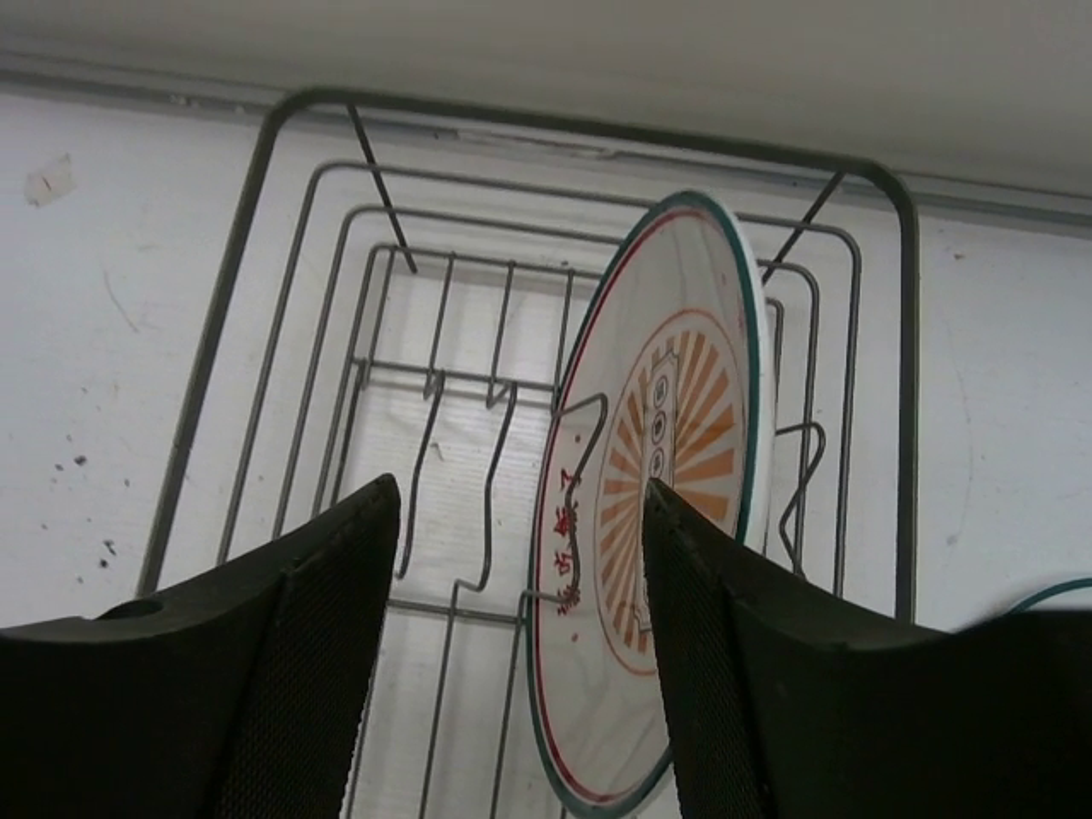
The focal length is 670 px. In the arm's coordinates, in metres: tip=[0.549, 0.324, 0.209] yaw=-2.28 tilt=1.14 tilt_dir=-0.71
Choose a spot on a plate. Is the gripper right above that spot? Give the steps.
Plate: pixel (669, 374)
Where the gripper would land: (533, 545)
Gap right in the picture ≈ 0.041 m
Gap up in the picture ≈ 0.039 m
Picture right, in the arm's axes = (cos(yaw), sin(yaw)) = (cos(-2.28), sin(-2.28)) = (-0.651, -0.759)
Picture up, in the arm's axes = (-sin(yaw), cos(yaw)) = (0.759, -0.651)
Move = gap right · picture right + gap up · picture up = 0.041 · (-0.651, -0.759) + 0.039 · (0.759, -0.651) = (0.003, -0.057) m
Target = tip + move = (0.549, 0.324) + (0.003, -0.057) = (0.552, 0.267) m
Distance to move = √(0.003² + (-0.057)²) = 0.057 m
Lined up (within 0.02 m)? 0.057 ≥ 0.02, so no
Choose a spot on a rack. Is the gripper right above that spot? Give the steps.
Rack: pixel (461, 248)
Where the gripper would land: (533, 545)
Gap right in the picture ≈ -0.040 m
Gap up in the picture ≈ 0.158 m
Picture right, in the arm's axes = (cos(yaw), sin(yaw)) = (cos(-2.28), sin(-2.28)) = (-0.651, -0.759)
Picture up, in the arm's axes = (-sin(yaw), cos(yaw)) = (0.759, -0.651)
Move = gap right · picture right + gap up · picture up = -0.040 · (-0.651, -0.759) + 0.158 · (0.759, -0.651) = (0.146, -0.072) m
Target = tip + move = (0.549, 0.324) + (0.146, -0.072) = (0.695, 0.252) m
Distance to move = √(0.146² + (-0.072)²) = 0.163 m
Lined up (within 0.02 m)? 0.163 ≥ 0.02, so no
